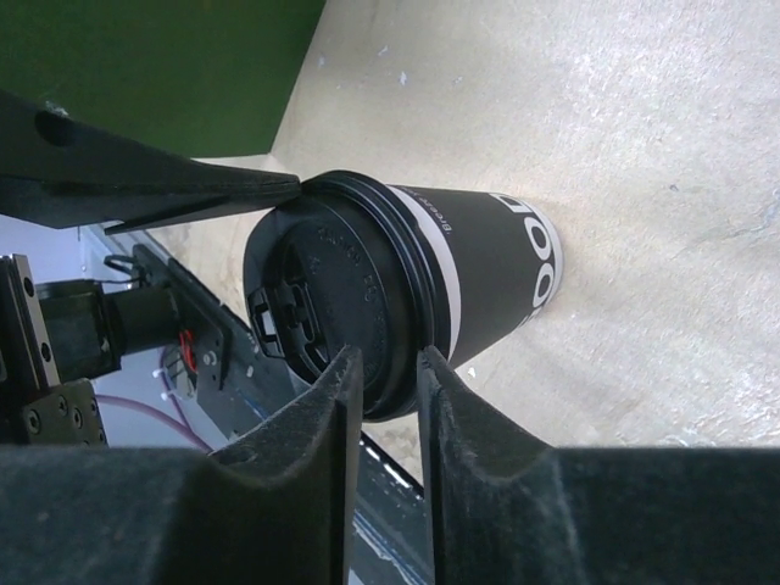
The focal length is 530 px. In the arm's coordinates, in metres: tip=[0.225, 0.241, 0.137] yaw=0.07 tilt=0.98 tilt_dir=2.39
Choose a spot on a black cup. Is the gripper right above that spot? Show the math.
Black cup: at (394, 271)
Where the gripper would land: (460, 331)
Gap right in the picture: about -0.008 m
Gap up in the picture: about 0.022 m
Picture right, in the arm's axes = (cos(yaw), sin(yaw)) = (cos(0.07), sin(0.07)) = (0.998, 0.070)
Picture up, in the arm's axes = (-sin(yaw), cos(yaw)) = (-0.070, 0.998)
Move = gap right * picture right + gap up * picture up = -0.008 * (0.998, 0.070) + 0.022 * (-0.070, 0.998) = (-0.010, 0.021) m
Target = tip + move = (0.225, 0.241) + (-0.010, 0.021) = (0.215, 0.262) m
Distance to move = sqrt((-0.010)^2 + 0.021^2) = 0.023 m
Lined up (within 0.02 m)? 0.023 >= 0.02, so no
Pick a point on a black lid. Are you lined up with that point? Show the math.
Black lid: at (329, 304)
Where the gripper would land: (460, 331)
Gap right in the picture: about -0.032 m
Gap up in the picture: about 0.008 m
Picture right, in the arm's axes = (cos(yaw), sin(yaw)) = (cos(0.07), sin(0.07)) = (0.998, 0.070)
Picture up, in the arm's axes = (-sin(yaw), cos(yaw)) = (-0.070, 0.998)
Move = gap right * picture right + gap up * picture up = -0.032 * (0.998, 0.070) + 0.008 * (-0.070, 0.998) = (-0.032, 0.006) m
Target = tip + move = (0.225, 0.241) + (-0.032, 0.006) = (0.193, 0.247) m
Distance to move = sqrt((-0.032)^2 + 0.006^2) = 0.033 m
Lined up (within 0.02 m)? 0.033 >= 0.02, so no
